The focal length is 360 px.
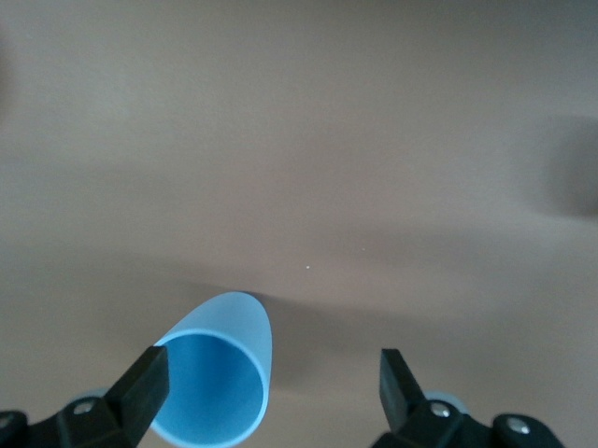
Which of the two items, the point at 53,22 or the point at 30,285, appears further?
the point at 30,285

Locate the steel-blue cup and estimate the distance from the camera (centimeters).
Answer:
(217, 372), 28.3 centimeters

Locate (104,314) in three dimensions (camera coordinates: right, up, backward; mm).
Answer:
(-174, -78, -317)

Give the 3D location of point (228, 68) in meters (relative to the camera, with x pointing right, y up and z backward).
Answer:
(-0.057, 0.123, -0.282)

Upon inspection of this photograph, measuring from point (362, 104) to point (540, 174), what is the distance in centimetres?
15.5

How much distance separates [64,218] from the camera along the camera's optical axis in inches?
11.97

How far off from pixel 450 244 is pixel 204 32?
0.260 m

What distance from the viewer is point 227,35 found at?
27.8cm

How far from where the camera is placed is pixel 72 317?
1.045 feet

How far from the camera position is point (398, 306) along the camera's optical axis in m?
0.309

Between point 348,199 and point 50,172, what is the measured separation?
0.248m

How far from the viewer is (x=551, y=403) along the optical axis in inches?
12.62

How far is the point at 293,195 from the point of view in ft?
0.972

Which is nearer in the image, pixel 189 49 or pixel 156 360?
pixel 156 360

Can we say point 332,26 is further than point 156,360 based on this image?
Yes

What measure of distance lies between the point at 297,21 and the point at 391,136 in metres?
0.114

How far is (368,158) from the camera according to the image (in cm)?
29.0

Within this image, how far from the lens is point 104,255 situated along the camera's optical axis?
308mm
